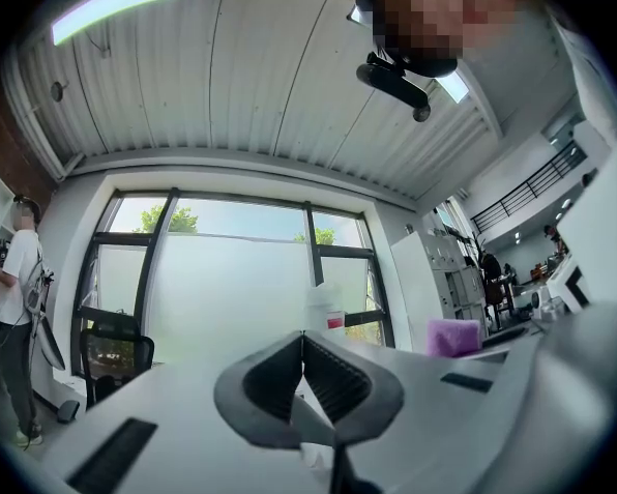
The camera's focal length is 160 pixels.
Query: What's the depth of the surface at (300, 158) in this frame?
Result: Close to 1778 millimetres.
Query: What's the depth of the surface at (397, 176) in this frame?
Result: Close to 2097 millimetres.
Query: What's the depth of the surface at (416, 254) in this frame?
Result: Close to 1470 millimetres.
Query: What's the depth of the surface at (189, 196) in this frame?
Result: Close to 1547 millimetres.
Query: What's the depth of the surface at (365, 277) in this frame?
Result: Close to 1941 millimetres.
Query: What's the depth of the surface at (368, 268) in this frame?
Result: Close to 1996 millimetres.
